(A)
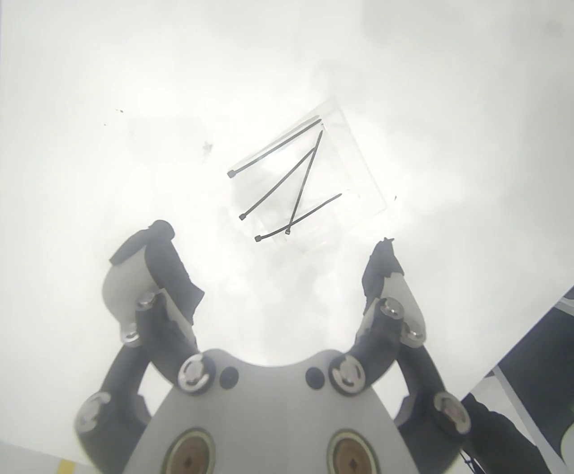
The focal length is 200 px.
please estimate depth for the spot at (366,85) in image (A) 174 mm
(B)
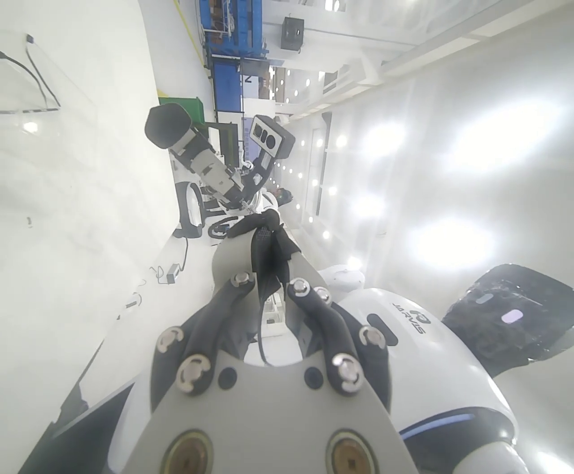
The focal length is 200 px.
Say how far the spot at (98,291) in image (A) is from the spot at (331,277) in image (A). 269 mm
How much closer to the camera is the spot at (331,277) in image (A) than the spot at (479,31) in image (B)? 3120 mm
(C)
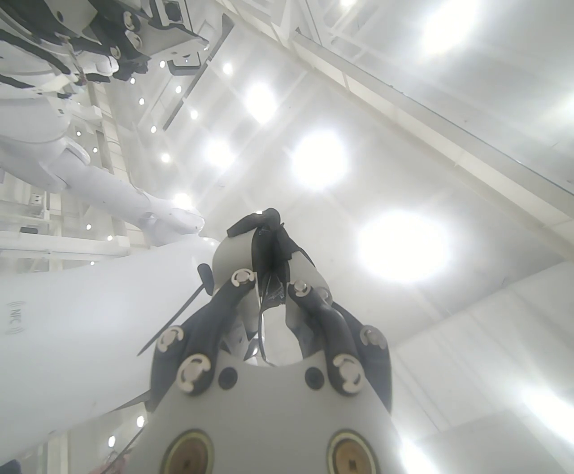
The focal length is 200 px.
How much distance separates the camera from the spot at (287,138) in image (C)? 5026 mm
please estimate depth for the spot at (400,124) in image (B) 4549 mm
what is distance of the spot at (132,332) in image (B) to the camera 1631 mm
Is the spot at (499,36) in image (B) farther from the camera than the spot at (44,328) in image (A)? yes
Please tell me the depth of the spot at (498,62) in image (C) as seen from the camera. 3270 mm
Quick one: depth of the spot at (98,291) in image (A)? 233 mm
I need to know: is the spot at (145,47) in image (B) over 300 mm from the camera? yes
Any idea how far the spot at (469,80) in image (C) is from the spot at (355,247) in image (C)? 3569 mm
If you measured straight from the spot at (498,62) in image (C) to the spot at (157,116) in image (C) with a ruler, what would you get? 8044 mm
